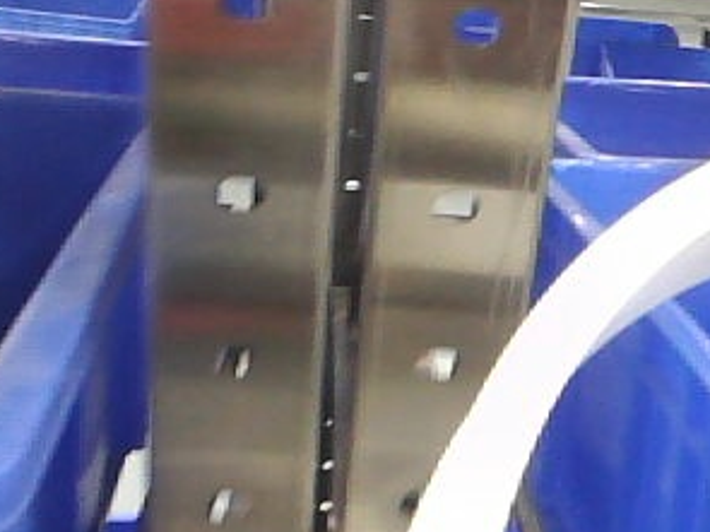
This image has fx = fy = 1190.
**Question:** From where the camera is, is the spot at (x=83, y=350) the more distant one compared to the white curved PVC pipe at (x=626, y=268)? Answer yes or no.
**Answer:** yes

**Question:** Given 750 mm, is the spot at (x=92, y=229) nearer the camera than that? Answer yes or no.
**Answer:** yes

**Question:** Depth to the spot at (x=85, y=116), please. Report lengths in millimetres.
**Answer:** The estimated depth of the spot at (x=85, y=116) from the camera is 694 mm.

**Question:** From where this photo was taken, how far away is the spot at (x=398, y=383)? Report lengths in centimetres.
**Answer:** The spot at (x=398, y=383) sits 36.9 cm from the camera.

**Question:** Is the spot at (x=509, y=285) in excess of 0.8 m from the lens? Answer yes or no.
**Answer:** no

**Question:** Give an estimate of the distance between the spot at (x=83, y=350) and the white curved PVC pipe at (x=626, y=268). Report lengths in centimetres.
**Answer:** The distance separating the spot at (x=83, y=350) and the white curved PVC pipe at (x=626, y=268) is roughly 21.0 cm.

